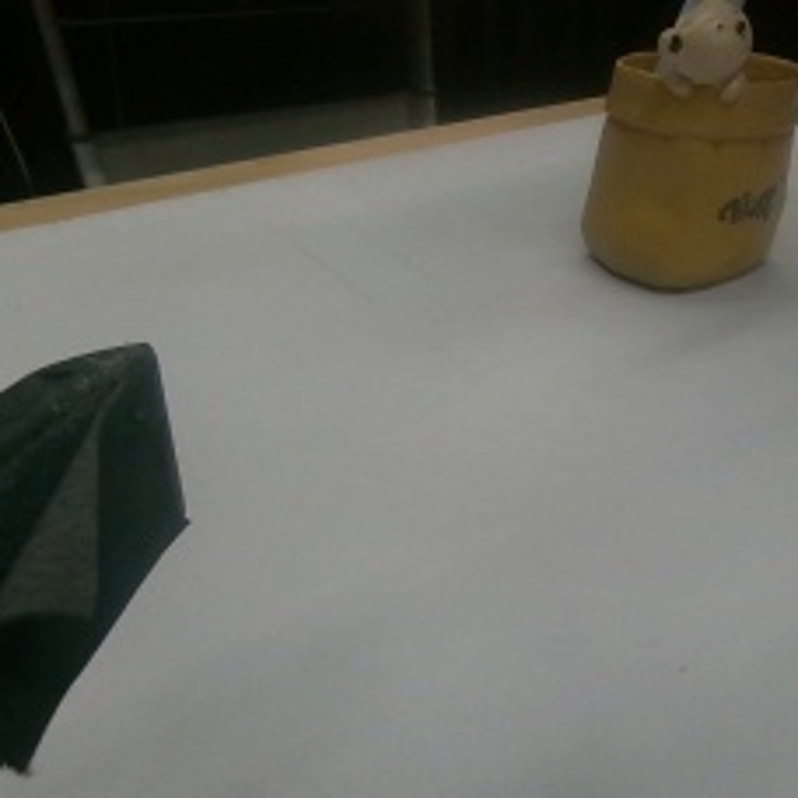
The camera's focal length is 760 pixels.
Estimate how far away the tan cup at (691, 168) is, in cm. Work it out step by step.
Physical span: about 7.3 cm
Edges: (668, 287), (708, 88)
Apparent span = sqrt((708 - 668)^2 + (287 - 88)^2) = 203 px
Distance from the camera = focal length * physical span / apparent span = 760 * 7.3 / 203 = 27.3 cm
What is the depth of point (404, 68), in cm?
174.9
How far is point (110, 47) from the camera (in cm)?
143.4
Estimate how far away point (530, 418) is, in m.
0.233
